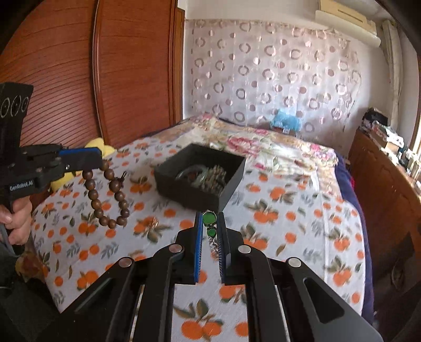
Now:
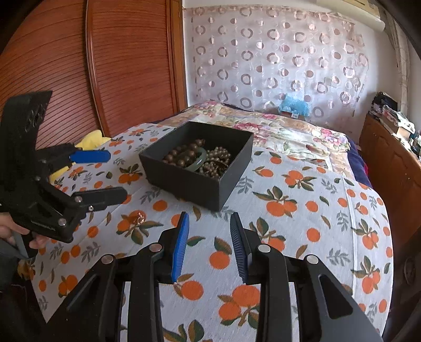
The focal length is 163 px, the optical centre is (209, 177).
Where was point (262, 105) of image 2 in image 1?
[255, 120]
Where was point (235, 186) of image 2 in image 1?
[230, 199]
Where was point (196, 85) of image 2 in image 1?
[192, 97]
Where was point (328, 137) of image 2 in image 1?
[317, 152]
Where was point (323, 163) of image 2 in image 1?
[307, 179]
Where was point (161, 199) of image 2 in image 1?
[171, 207]
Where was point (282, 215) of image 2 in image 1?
[266, 222]
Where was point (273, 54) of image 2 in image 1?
[268, 70]
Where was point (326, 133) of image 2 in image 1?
[315, 149]
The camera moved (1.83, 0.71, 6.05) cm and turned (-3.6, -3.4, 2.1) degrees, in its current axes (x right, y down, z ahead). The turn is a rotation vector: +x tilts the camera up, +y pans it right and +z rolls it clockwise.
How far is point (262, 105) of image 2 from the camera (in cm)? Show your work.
Same point in image 1: (255, 120)
Lens distortion: too large to triangulate
Depth ≈ 184.5 cm
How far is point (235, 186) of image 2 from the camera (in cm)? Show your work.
Same point in image 1: (230, 199)
Lens distortion: small
Corrected for the turn = (230, 199) rotated by (3.6, 3.4, -2.1) degrees = (240, 188)
Parallax in x = 240 - 235 = 5 px, too small to triangulate
Depth ≈ 23.7 cm
